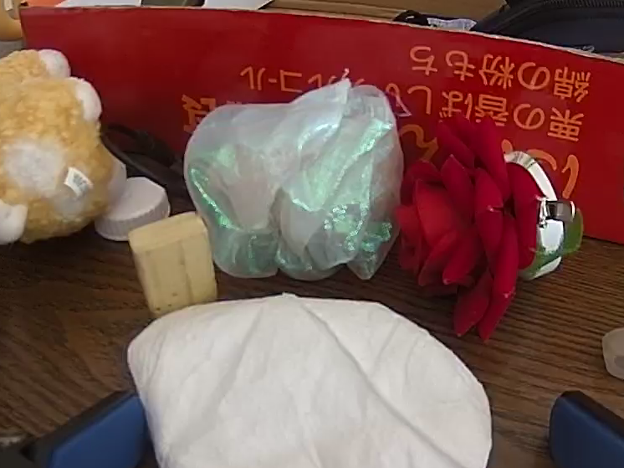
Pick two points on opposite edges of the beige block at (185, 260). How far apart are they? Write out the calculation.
True size ≈ 2.2 cm
Edges: (137, 274), (211, 253)
Size in the image = √((211 - 137)² + (274 - 253)²) = 77 px
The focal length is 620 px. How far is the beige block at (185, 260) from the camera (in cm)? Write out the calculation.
Depth = focal length × true size / size in the image = 620 × 2.2 / 77 = 17.7 cm
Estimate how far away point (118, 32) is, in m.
0.224
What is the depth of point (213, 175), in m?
0.166
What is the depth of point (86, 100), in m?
0.187
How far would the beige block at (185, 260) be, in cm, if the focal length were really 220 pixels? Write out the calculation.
Depth = focal length × true size / size in the image = 220 × 2.2 / 77 = 6.3 cm
